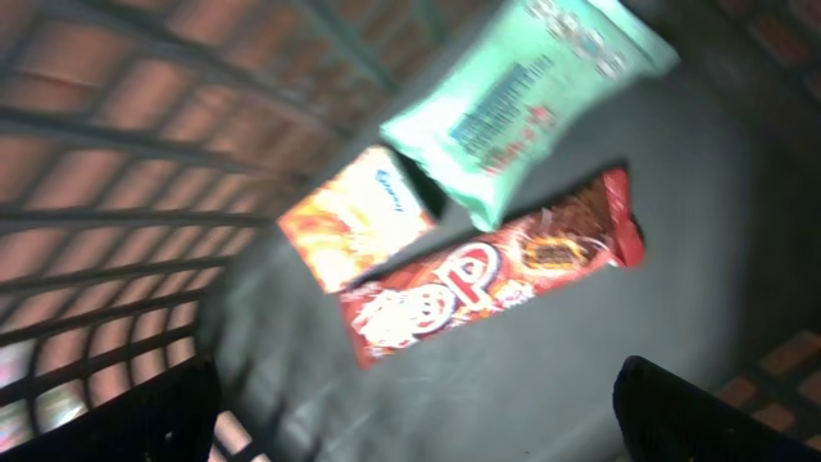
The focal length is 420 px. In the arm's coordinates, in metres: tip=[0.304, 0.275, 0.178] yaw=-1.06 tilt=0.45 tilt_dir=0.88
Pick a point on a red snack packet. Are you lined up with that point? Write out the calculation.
Red snack packet: at (482, 276)
Going straight down, the gripper lands at: (455, 283)
Error right in the image: about 0.015 m
Error up in the image: about 0.004 m
Image right, in the arm's axes = (cos(yaw), sin(yaw)) = (cos(-1.06), sin(-1.06)) = (0.489, -0.872)
Image up, in the arm's axes = (-sin(yaw), cos(yaw)) = (0.872, 0.489)
Move = error right * image right + error up * image up = 0.015 * (0.489, -0.872) + 0.004 * (0.872, 0.489) = (0.011, -0.011) m
New position = tip + move = (0.304, 0.275) + (0.011, -0.011) = (0.315, 0.264) m
Length of the move = sqrt(0.011^2 + (-0.011)^2) = 0.016 m
Lined up (within 0.02 m)? 0.016 < 0.02, so yes
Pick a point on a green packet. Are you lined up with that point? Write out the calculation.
Green packet: at (559, 51)
Going straight down, the gripper lands at: (455, 283)
Error right in the image: about 0.050 m
Error up in the image: about 0.116 m
Image right, in the arm's axes = (cos(yaw), sin(yaw)) = (cos(-1.06), sin(-1.06)) = (0.489, -0.872)
Image up, in the arm's axes = (-sin(yaw), cos(yaw)) = (0.872, 0.489)
Move = error right * image right + error up * image up = 0.050 * (0.489, -0.872) + 0.116 * (0.872, 0.489) = (0.126, 0.013) m
New position = tip + move = (0.304, 0.275) + (0.126, 0.013) = (0.430, 0.288) m
Length of the move = sqrt(0.126^2 + 0.013^2) = 0.127 m
Lined up (within 0.02 m)? 0.127 >= 0.02, so no
